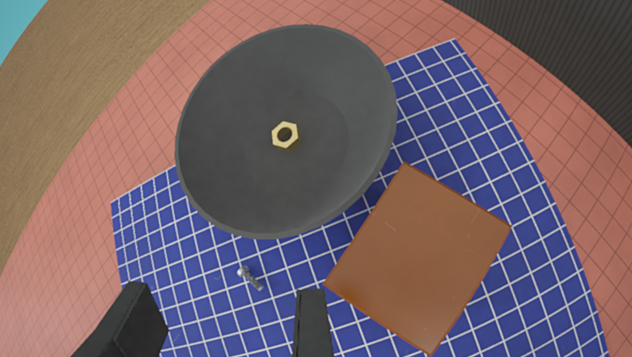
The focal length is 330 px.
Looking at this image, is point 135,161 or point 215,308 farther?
point 135,161

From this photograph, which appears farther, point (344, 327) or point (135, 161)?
point (135, 161)

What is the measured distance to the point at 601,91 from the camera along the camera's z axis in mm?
378

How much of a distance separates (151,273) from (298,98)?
16.5cm

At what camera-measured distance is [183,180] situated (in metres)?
0.177

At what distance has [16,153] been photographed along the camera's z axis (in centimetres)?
166.7

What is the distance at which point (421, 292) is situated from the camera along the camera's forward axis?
4.23 inches

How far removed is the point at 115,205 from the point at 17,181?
2.254 metres

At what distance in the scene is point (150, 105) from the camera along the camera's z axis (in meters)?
0.265

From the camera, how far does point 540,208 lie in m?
0.157

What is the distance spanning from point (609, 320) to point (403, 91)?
0.650 ft

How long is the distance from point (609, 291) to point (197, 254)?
267 mm

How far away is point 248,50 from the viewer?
0.657ft

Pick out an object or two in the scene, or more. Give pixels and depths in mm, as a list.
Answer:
- bowl (270, 93): 217 mm
- block (418, 258): 111 mm
- bolt (249, 277): 187 mm
- nut (283, 131): 207 mm

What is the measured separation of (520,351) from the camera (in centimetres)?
13.7

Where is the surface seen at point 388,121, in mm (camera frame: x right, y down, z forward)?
(36, -29, 159)

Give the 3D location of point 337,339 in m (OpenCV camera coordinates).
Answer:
(0.012, 0.090, 0.168)
